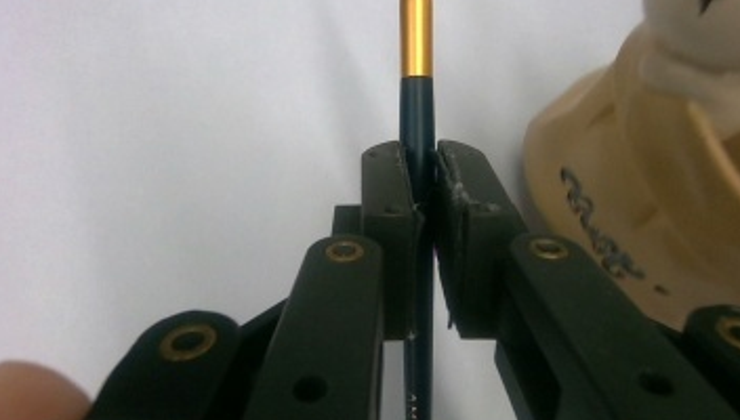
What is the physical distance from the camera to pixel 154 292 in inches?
5.96

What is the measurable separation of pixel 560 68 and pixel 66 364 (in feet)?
0.64

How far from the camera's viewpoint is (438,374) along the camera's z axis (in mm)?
141

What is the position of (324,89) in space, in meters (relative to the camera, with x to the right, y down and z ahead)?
(-0.017, -0.045, 0.168)

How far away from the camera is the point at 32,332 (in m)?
0.15

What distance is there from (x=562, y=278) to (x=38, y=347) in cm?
16.0

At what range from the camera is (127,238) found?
156mm

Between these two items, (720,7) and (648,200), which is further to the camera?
(648,200)

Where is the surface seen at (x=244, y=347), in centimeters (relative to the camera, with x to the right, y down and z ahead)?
(-1.7, 1.9, 6.4)

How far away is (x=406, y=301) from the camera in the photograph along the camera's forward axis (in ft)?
0.26

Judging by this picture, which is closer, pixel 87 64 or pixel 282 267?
pixel 282 267

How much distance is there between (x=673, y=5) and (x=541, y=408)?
0.06 metres

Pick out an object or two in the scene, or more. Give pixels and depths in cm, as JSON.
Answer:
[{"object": "gold ferrule", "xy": [419, 38], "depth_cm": 9.4}, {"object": "tan cup", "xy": [680, 183], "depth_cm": 8.3}]

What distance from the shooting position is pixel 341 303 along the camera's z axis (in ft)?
0.21

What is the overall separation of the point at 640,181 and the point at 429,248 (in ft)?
0.15

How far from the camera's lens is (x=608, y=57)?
0.545 feet

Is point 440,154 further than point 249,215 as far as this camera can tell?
No

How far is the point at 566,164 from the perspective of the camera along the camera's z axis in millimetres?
119
